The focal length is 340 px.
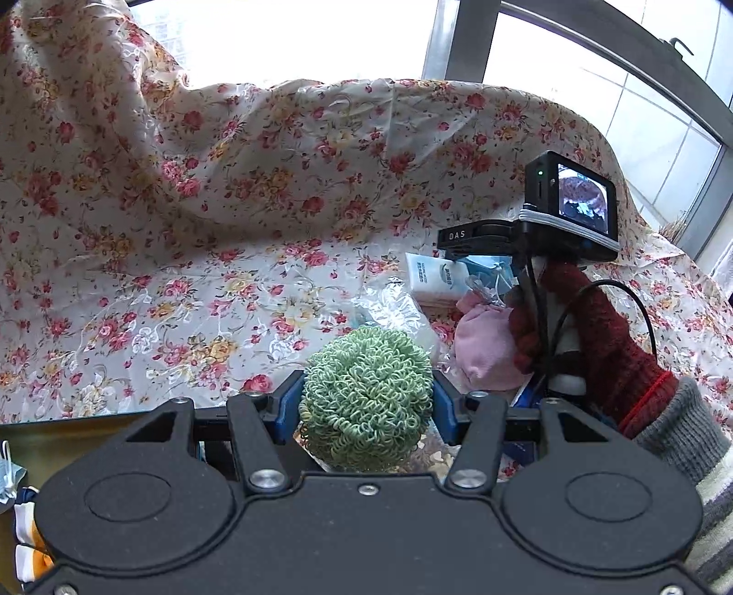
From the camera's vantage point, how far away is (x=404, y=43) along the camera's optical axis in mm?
518

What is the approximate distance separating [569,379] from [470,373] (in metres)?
0.08

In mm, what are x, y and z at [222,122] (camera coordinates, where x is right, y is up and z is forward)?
(-176, 209, 341)

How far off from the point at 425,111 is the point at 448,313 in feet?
0.80

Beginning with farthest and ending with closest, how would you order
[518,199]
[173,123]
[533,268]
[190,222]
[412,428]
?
[518,199] → [190,222] → [173,123] → [533,268] → [412,428]

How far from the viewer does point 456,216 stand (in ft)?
1.39

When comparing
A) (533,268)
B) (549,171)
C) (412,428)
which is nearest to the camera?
(412,428)

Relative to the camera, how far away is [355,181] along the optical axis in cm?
39.5

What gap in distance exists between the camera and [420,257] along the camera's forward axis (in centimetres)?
36.0

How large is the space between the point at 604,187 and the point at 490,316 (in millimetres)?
153

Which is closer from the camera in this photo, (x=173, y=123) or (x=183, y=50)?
(x=173, y=123)

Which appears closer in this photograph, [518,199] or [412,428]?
[412,428]

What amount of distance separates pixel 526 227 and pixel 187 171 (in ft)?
1.18

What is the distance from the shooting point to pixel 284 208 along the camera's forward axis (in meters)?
0.41

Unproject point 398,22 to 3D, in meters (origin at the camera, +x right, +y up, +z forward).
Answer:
(0.053, 0.519, 0.486)

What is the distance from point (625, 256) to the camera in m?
0.47

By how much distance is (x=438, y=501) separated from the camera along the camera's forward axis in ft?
0.18

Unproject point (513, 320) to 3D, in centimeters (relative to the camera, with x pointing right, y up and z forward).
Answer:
(11.6, -1.8, 26.0)

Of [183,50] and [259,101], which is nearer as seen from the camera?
[259,101]

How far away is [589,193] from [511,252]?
0.279ft

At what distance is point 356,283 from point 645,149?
4.503 ft

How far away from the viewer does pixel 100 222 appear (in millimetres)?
304

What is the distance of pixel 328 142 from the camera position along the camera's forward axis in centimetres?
36.6
